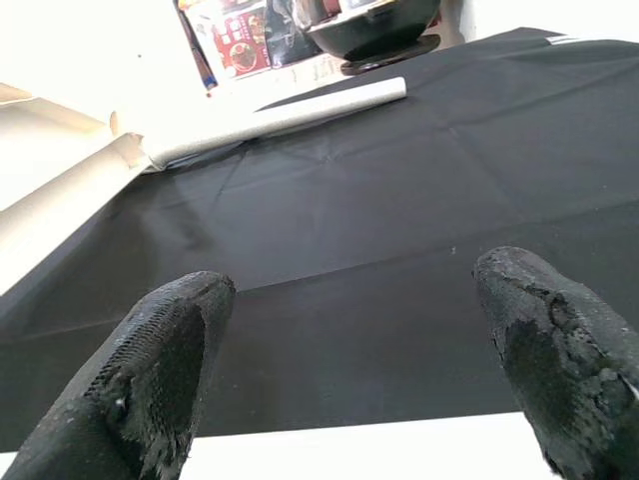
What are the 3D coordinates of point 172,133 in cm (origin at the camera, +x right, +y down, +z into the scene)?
(-20.1, -13.7, 55.3)

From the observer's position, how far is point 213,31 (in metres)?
1.28

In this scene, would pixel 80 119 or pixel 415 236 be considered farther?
pixel 80 119

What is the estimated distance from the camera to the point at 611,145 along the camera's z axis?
246 millimetres

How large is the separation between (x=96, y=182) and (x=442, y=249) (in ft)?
1.31

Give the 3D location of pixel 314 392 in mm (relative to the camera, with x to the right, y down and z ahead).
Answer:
(-2, 64, 163)

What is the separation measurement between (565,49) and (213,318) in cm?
48.5

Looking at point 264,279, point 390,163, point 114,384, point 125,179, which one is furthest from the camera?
point 125,179

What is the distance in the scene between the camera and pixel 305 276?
0.23m

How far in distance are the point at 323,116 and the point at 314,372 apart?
0.40m

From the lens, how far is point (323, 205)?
0.31 meters

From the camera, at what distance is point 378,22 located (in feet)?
2.82

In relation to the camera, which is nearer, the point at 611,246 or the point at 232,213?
the point at 611,246

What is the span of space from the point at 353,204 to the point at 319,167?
0.339 ft

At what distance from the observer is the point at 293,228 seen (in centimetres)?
29.0

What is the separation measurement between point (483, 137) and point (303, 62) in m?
1.07

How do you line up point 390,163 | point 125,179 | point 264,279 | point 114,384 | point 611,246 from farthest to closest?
1. point 125,179
2. point 390,163
3. point 264,279
4. point 611,246
5. point 114,384

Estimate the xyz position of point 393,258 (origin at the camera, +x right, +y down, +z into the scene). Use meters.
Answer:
(0.041, 0.013, 0.222)

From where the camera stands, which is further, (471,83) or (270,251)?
(471,83)

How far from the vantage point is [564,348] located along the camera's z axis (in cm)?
6.6

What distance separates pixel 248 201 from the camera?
1.206ft

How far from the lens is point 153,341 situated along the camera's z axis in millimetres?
65

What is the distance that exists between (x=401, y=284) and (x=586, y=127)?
18.8 centimetres
